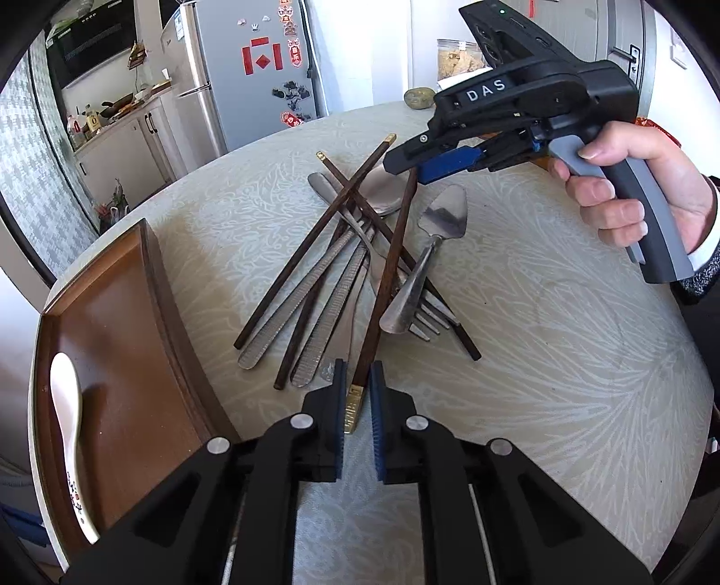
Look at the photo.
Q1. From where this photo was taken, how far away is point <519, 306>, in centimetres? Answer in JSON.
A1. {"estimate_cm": 15}

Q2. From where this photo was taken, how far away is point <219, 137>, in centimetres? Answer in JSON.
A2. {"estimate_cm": 66}

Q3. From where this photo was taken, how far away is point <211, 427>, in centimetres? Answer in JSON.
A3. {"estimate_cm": 9}

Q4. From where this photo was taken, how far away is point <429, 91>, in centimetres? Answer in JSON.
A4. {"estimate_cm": 39}

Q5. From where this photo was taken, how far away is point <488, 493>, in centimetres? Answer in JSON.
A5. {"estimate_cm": 5}

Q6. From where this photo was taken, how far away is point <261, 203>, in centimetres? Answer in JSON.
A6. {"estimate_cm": 24}

